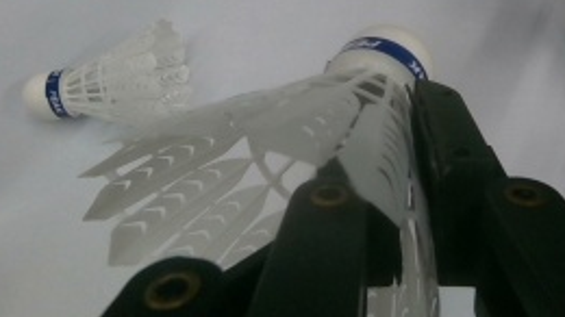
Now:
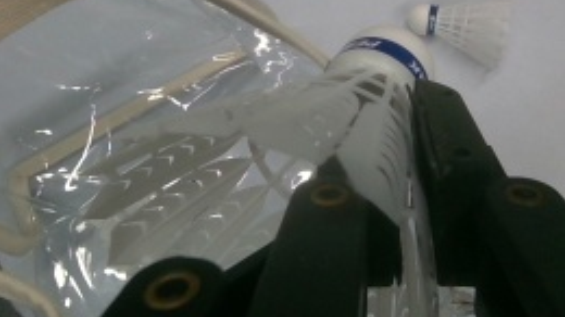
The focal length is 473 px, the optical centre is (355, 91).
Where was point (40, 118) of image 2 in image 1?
out of view
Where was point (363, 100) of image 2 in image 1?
moved
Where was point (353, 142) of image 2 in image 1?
moved
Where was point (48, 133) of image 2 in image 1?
out of view
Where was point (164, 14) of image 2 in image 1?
out of view
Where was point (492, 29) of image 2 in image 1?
[146, 90]
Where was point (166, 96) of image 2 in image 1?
out of view
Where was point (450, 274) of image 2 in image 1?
on the gripper
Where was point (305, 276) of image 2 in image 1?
on the gripper
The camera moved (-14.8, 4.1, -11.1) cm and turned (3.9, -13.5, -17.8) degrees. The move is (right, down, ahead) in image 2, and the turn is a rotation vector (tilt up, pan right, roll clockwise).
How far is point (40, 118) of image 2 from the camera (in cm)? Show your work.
In image 1: out of view, so can't triangulate
Estimated depth: about 31.9 cm
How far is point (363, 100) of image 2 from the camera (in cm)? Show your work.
In image 1: it moved, so can't triangulate
Estimated depth: about 11.1 cm
